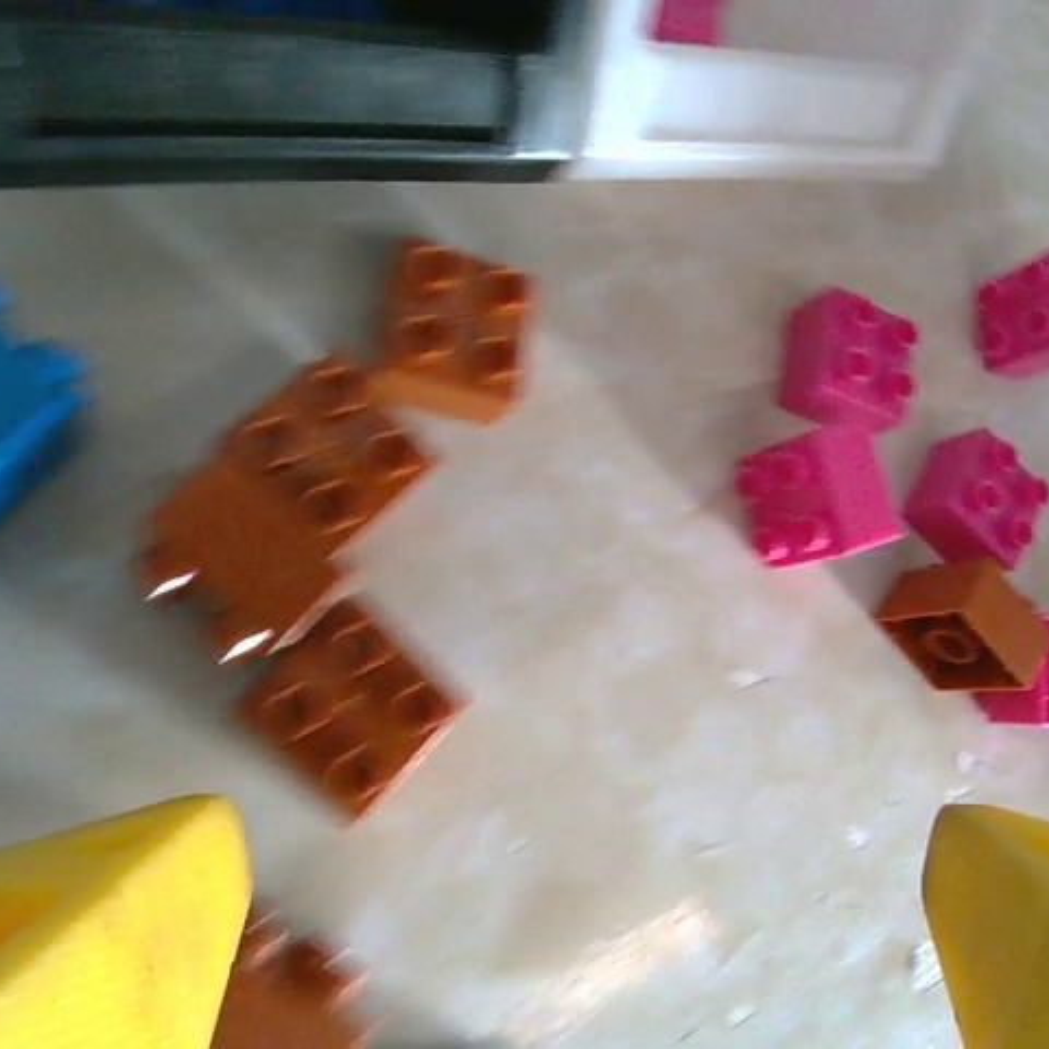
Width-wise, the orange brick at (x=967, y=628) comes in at 40 mm.
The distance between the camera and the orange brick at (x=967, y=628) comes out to 232 mm.
